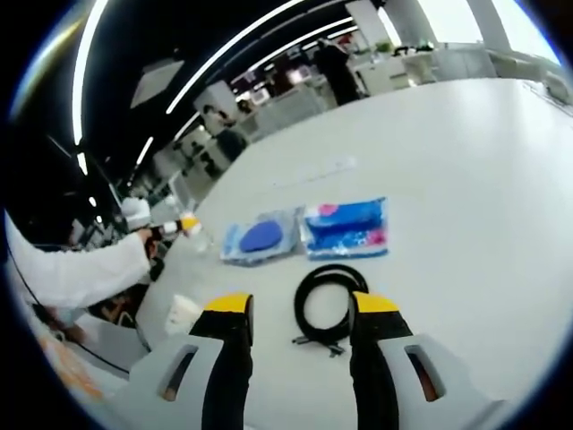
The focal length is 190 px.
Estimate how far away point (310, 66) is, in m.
2.557
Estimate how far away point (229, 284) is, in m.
0.343
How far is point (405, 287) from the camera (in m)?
0.186
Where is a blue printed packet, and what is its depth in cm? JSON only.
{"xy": [347, 229], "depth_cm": 27.7}
